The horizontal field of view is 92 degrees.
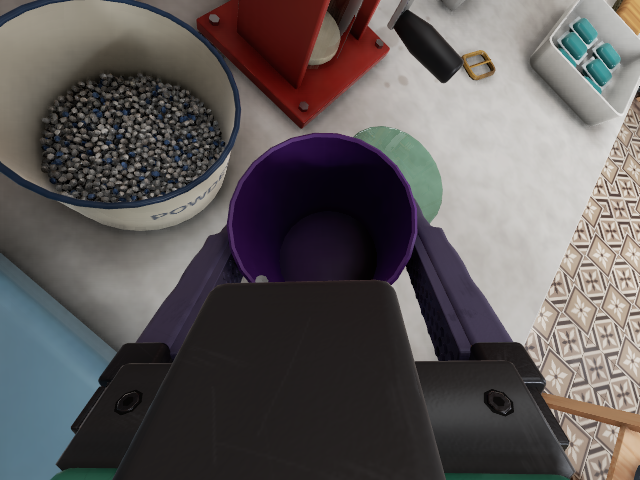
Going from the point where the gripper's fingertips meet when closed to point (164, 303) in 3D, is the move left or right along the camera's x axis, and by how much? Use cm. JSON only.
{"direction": "left", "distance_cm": 5.2}

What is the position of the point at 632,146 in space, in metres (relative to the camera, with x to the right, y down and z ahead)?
(2.138, -0.640, 2.104)

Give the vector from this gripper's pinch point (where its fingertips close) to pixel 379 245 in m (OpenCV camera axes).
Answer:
(0.032, 0.019, 0.014)

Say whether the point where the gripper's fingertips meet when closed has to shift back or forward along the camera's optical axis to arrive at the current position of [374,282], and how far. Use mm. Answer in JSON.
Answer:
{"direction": "back", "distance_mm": 118}

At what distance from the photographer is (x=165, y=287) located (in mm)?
239

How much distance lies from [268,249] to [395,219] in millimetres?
71

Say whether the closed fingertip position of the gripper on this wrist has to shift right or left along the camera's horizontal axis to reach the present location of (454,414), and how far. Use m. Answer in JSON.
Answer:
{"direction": "right", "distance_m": 0.020}

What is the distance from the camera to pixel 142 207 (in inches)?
7.29

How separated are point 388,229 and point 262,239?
64mm

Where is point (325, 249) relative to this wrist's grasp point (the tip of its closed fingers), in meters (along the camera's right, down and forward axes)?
(0.001, 0.022, 0.029)

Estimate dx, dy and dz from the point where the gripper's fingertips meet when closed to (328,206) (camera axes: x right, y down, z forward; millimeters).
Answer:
(2, -5, 27)

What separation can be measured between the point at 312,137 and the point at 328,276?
0.094 meters

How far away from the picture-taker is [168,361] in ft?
0.262

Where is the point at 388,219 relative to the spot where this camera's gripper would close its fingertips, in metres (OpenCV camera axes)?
(0.030, 0.006, -0.018)

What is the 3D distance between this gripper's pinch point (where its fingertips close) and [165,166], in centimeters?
15.1

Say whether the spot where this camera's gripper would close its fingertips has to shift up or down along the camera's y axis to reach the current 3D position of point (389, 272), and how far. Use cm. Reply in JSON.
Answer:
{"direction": "down", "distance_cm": 2.9}

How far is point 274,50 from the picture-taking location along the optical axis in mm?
285

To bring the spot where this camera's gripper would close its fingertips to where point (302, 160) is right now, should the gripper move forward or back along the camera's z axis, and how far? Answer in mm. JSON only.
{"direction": "back", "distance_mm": 29}

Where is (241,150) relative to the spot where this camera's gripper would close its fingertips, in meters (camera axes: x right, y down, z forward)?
(-0.076, -0.067, 0.117)

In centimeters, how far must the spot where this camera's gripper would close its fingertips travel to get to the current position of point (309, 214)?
3.5
